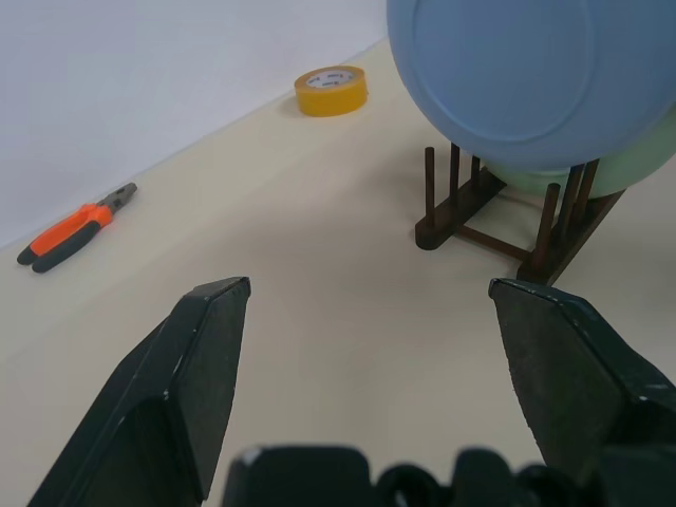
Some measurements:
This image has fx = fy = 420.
(1) Is the spot at (47, 248) out past 30 centimetres from the camera? Yes or no?
Solution: Yes.
(2) Estimate how far from the lens the spot at (612, 180) is. Use centimeters.
Solution: 29.1
(3) For this image, determine the depth of the spot at (325, 217). Use centimeters.
Solution: 40.4
(4) depth of the spot at (517, 32)
Use centimeters.
Solution: 19.2
